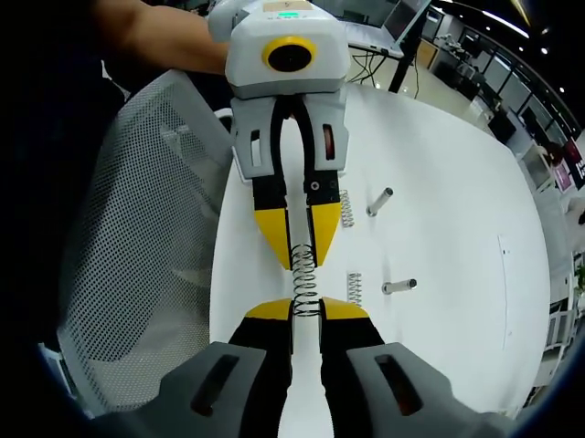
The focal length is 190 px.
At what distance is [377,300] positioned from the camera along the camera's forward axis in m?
0.21

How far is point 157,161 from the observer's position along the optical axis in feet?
0.59

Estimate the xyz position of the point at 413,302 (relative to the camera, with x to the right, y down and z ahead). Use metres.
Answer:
(0.156, 0.116, 0.213)

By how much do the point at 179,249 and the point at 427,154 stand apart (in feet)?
1.59

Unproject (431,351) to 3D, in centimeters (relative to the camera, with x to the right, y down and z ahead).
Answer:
(19.3, 19.6, 18.0)

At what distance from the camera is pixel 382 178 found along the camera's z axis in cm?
29.5

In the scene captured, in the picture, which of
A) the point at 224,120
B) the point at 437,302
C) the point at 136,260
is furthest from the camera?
the point at 224,120

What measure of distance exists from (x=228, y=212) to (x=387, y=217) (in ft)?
0.74

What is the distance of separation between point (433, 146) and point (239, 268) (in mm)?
469

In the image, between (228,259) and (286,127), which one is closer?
(228,259)

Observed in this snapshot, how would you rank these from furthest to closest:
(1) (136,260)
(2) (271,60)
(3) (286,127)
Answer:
(3) (286,127)
(1) (136,260)
(2) (271,60)

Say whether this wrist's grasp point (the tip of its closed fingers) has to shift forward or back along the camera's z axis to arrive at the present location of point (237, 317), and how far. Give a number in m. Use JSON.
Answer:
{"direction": "forward", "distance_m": 0.072}

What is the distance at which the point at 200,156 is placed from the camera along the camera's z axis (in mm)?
252

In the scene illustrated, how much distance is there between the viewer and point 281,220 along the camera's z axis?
5.03 inches

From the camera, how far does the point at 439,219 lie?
0.27 meters

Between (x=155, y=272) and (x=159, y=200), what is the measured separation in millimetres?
88

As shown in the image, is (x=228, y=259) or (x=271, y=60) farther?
(x=228, y=259)

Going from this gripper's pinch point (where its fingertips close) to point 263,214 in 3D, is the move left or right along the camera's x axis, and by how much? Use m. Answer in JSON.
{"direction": "left", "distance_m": 0.028}

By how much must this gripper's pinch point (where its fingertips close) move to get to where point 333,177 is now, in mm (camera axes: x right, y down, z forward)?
(19, -89, 2)

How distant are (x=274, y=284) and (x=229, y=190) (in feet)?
0.48

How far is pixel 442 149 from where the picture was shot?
0.36 m

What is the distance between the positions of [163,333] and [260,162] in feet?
0.75

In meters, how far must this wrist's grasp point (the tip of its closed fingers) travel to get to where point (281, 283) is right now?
0.10

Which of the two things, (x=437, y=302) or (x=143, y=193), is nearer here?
(x=143, y=193)

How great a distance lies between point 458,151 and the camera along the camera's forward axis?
367 millimetres

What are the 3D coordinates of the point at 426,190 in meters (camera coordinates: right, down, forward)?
(0.230, -0.049, 0.295)

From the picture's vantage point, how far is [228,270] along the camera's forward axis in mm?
220
